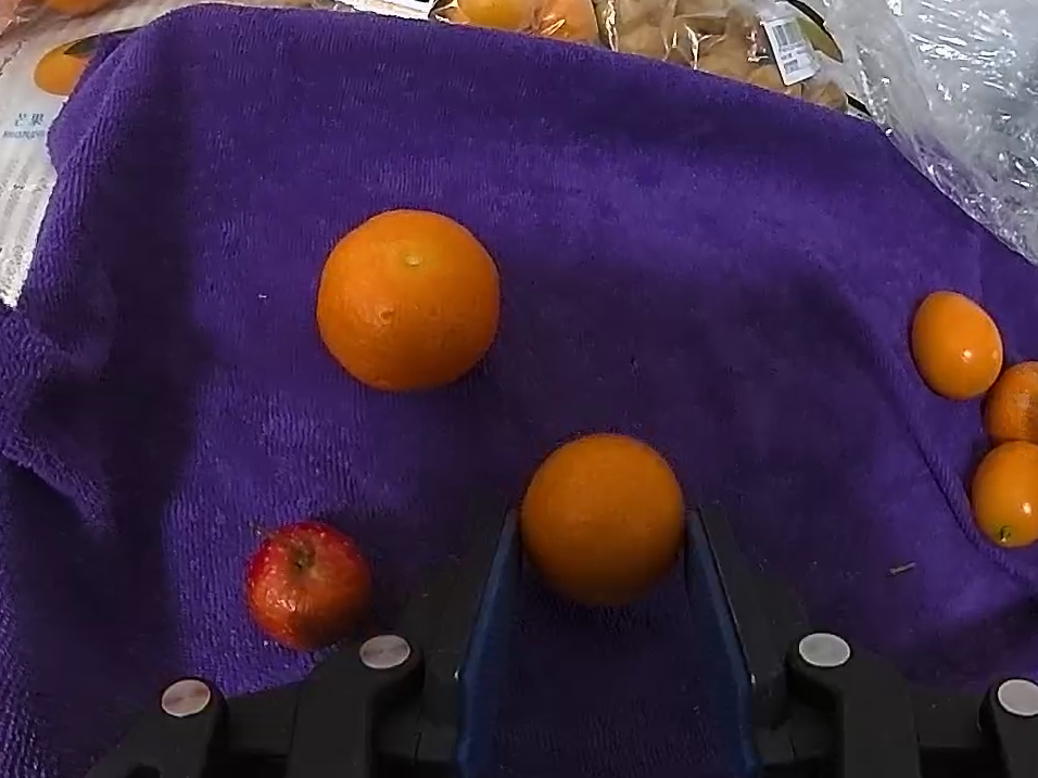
- the orange located at column 409, row 284 width (real): 4 centimetres.
- the small red fruit located at column 307, row 584/the orange located at column 409, row 284 farther from lens: The orange.
